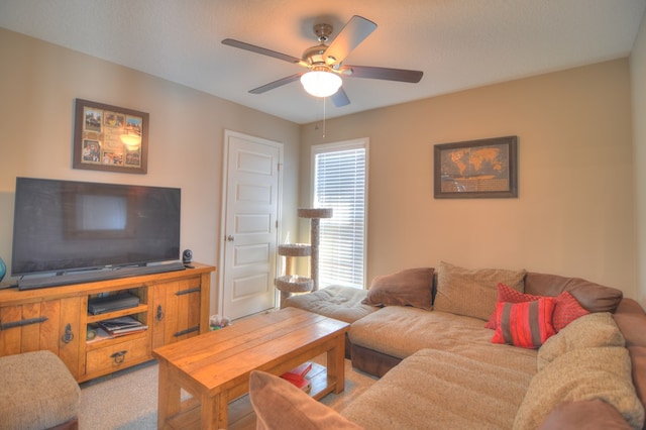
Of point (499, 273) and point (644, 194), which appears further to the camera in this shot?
point (499, 273)

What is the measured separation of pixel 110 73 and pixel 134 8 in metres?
0.97

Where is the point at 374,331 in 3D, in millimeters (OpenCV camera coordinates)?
(400, 897, 2365)

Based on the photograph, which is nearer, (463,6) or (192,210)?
(463,6)

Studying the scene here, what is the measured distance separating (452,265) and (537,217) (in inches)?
33.1

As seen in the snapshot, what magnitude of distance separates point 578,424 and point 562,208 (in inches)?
95.0

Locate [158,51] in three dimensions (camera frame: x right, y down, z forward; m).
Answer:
(-1.31, -1.30, 2.46)

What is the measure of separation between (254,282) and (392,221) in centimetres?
185

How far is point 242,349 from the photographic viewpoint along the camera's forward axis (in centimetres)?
179

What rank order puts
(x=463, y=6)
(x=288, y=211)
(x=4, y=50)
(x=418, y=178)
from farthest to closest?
(x=288, y=211) > (x=418, y=178) > (x=4, y=50) > (x=463, y=6)

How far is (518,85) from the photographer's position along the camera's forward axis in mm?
2836

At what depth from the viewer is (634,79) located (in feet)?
7.41

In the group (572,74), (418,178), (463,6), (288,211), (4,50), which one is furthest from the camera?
(288,211)

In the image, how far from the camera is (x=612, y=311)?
2.02m

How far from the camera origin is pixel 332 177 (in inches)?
164

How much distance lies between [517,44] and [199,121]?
2.94 meters

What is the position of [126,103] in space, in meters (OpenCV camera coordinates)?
(-1.75, -1.00, 2.75)

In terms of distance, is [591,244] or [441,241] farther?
[441,241]

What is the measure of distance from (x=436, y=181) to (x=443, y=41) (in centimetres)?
140

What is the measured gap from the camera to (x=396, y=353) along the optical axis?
7.30 ft

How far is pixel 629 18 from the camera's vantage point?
1.95 meters

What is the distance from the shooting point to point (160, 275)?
8.39 ft

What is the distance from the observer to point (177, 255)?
9.44 ft
